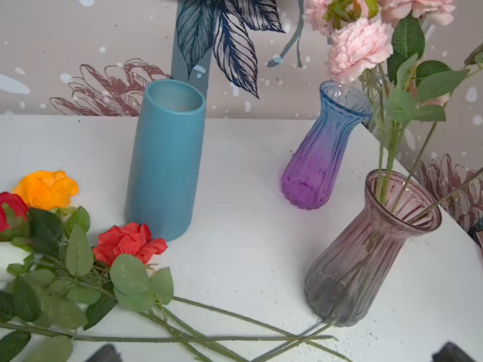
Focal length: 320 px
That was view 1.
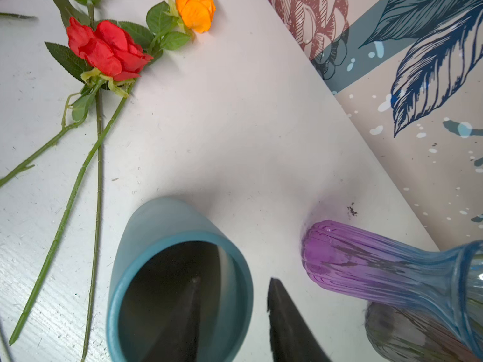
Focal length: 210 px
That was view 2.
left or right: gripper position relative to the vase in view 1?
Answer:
left
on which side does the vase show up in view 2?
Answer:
right
